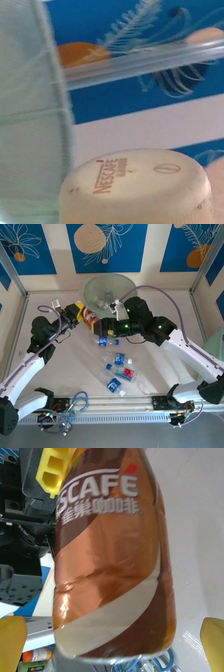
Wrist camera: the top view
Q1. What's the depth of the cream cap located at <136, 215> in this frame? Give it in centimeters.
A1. 6.0 centimeters

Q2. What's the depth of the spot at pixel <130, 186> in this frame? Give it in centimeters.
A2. 6.7 centimeters

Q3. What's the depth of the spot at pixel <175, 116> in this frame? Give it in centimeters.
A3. 86.5 centimeters

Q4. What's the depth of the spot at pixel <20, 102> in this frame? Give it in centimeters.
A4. 36.9 centimeters

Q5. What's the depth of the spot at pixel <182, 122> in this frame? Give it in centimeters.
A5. 85.7 centimeters

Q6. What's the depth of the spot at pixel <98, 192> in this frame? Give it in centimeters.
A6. 6.6 centimeters

